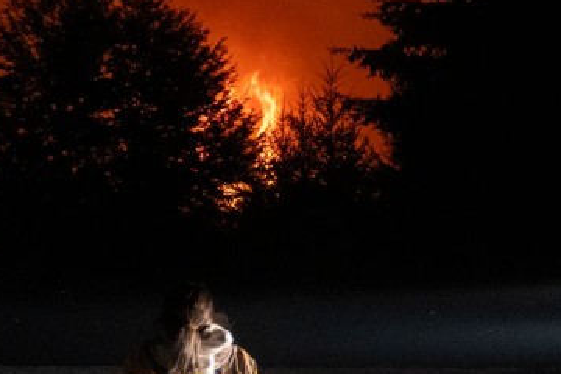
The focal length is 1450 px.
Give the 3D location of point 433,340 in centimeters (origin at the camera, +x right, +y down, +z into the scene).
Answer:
(236, 236, 2235)

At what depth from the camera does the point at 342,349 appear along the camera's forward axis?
21719 millimetres

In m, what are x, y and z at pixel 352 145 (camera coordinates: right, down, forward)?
(2.48, -1.41, 49.82)

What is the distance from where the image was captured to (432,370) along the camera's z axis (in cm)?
1513

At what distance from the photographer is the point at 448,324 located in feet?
85.4

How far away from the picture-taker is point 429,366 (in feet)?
55.2

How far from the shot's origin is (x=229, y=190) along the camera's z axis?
44148 mm

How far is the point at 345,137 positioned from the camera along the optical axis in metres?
50.3

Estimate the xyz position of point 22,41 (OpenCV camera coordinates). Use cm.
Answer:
(-814, -460, 4553)

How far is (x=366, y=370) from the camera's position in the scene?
1510 centimetres

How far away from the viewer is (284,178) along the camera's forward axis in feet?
152

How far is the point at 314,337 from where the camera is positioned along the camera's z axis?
80.0 feet
